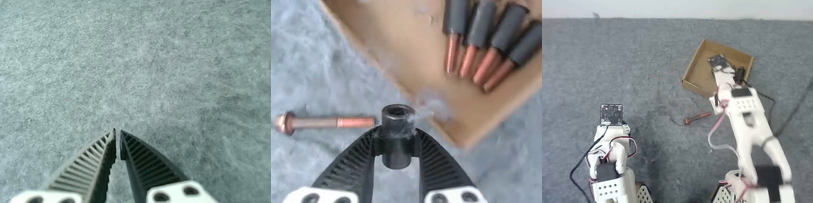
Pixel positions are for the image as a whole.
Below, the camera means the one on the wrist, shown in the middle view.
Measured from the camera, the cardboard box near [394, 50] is sixteen centimetres away.
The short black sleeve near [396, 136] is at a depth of eleven centimetres.
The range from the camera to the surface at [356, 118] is sixteen centimetres.
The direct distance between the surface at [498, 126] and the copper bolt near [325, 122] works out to fifteen centimetres.
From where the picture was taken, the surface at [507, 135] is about eighteen centimetres away.
